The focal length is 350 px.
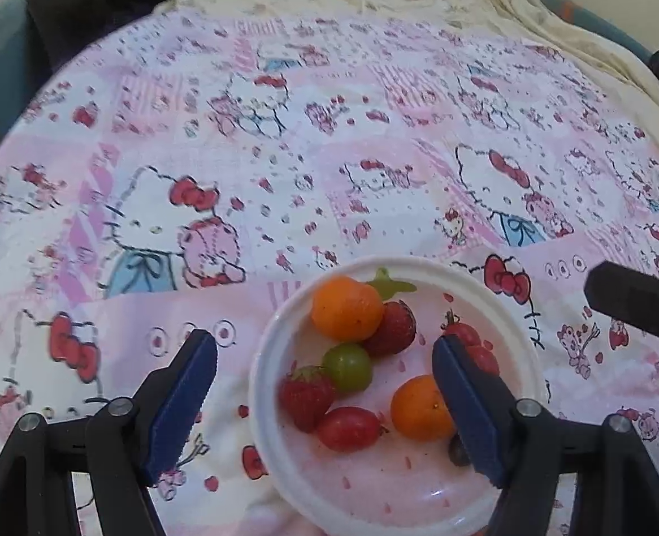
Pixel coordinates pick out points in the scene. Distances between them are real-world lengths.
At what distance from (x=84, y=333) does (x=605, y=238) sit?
0.473 metres

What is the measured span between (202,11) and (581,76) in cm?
89.9

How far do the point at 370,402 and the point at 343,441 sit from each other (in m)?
0.038

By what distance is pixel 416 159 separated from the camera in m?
0.333

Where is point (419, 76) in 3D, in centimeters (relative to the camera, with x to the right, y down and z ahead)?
(12.9, -26.9, 42.7)

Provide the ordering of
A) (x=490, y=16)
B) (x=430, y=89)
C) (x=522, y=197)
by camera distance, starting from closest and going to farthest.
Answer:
(x=522, y=197)
(x=430, y=89)
(x=490, y=16)

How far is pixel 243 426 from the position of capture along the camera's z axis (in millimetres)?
186

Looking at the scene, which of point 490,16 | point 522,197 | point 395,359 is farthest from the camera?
point 490,16

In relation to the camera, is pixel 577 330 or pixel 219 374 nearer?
pixel 219 374

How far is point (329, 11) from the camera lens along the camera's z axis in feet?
2.061

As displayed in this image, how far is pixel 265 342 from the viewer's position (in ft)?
0.659

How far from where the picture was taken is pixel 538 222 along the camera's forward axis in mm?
300

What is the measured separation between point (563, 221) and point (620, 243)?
8.4cm

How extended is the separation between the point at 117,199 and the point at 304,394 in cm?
21.2

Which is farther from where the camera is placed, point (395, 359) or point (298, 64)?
point (298, 64)

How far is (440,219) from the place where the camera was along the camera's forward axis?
0.283m

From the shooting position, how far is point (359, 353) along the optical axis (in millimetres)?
207

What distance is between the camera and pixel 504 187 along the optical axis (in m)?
0.322

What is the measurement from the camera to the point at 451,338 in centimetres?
10.9

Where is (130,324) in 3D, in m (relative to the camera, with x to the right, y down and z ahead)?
(-0.126, 0.037, 0.193)

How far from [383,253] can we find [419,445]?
13.9cm

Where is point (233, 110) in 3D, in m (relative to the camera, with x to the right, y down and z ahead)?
(-0.103, -0.169, 0.338)

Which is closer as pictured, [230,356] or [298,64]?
[230,356]
